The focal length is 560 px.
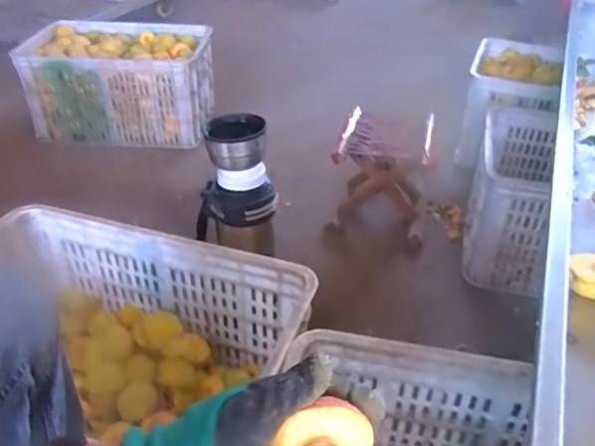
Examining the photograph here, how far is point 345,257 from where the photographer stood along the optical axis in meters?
1.26

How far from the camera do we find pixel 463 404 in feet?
2.30

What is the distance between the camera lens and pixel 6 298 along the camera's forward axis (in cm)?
45.3

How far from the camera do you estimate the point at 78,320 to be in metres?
0.93

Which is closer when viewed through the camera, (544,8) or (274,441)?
(274,441)

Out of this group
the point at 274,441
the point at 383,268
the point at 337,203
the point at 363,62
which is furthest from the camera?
the point at 363,62

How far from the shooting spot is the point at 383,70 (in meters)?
2.27

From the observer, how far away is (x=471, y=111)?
1.50m

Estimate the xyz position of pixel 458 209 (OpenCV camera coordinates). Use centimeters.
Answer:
(40.1, -3.4, 139.1)

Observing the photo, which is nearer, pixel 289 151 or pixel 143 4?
pixel 289 151

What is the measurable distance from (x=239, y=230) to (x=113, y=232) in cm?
20.7

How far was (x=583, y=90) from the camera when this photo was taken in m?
1.01

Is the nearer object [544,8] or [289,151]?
[289,151]

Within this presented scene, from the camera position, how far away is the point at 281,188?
5.567ft

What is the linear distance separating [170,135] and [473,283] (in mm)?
972

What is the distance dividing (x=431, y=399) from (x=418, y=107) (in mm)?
1610

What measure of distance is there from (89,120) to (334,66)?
3.507 ft

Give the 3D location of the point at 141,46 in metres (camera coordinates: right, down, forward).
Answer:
(-0.477, -0.541, 1.706)

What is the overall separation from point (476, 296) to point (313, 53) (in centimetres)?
151.6

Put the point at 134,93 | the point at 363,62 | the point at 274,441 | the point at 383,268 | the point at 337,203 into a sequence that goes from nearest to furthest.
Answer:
1. the point at 274,441
2. the point at 383,268
3. the point at 337,203
4. the point at 134,93
5. the point at 363,62

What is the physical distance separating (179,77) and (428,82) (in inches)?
42.23

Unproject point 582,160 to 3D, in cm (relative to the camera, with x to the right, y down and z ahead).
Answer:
(42.2, -9.2, 82.5)

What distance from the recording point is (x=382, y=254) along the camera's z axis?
127.8cm
